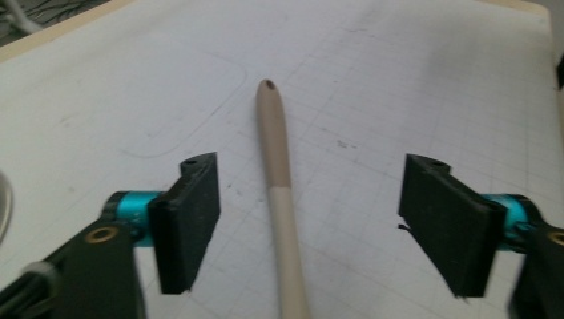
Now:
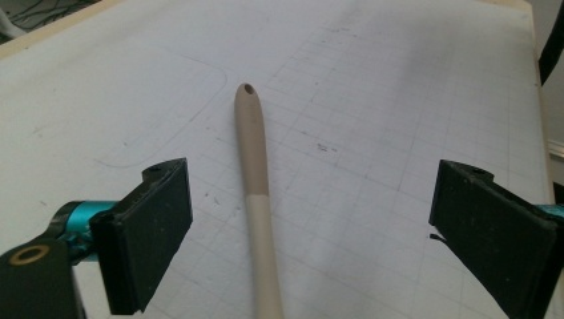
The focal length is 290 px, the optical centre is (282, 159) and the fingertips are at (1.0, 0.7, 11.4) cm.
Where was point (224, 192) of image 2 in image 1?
[246, 184]
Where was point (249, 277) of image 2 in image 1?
[272, 267]
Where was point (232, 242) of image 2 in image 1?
[255, 233]
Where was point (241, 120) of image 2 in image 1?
[263, 115]
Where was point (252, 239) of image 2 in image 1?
[275, 231]
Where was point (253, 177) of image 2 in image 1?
[275, 171]
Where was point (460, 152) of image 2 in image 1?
[479, 152]
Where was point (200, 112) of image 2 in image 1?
[221, 106]
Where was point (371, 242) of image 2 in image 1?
[391, 237]
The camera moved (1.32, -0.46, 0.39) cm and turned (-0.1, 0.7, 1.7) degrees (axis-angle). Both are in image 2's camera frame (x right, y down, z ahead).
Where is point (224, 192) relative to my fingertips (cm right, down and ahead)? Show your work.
Same point in image 1: (246, 184)
Lens distortion: small
Without the rotation = (246, 184) rotated by (0.1, -0.7, -1.7) degrees = (243, 185)
Disparity in x = 243 - 224 = 19 px
Pixels from centre = 243 - 282 = -39 px
Depth = (focal length * move right - pixels from centre * move ahead) / disparity = (290 * 1.32 - (-39) * 0.39) / 19 = (382.8 - (-15.21)) / 19 = 398.01 / 19 = 20.9 cm
Right of the camera = (x - centre x) * depth / focal length = (224 - 282) * 20.9 / 290 = -4.2 cm
Down from the camera = (y - centre y) * depth / focal length = (192 - 159) * 20.9 / 290 = 2.4 cm
From the fingertips = (right, down, depth) - fingertips = (-4.2, 2.4, 20.9) - (1.0, 0.7, 11.4) = (-5.2, 1.7, 9.5) cm
Would the fingertips close on that exact spot? no
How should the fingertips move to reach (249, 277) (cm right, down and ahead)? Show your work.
Same point in image 1: (272, 267)
Lens distortion: small
Without the rotation = (272, 267) rotated by (0.1, -0.7, -1.7) degrees = (272, 267)
Disparity in x = 272 - 249 = 23 px
Pixels from centre = 272 - 282 = -10 px
Depth = (focal length * move right - pixels from centre * move ahead) / disparity = (290 * 1.32 - (-10) * 0.39) / 23 = (382.8 - (-3.9)) / 23 = 386.7 / 23 = 16.8 cm
Right of the camera = (x - centre x) * depth / focal length = (249 - 282) * 16.8 / 290 = -1.9 cm
Down from the camera = (y - centre y) * depth / focal length = (277 - 159) * 16.8 / 290 = 6.8 cm
From the fingertips = (right, down, depth) - fingertips = (-1.9, 6.8, 16.8) - (1.0, 0.7, 11.4) = (-2.9, 6.1, 5.4) cm
Would the fingertips close on that exact spot? no
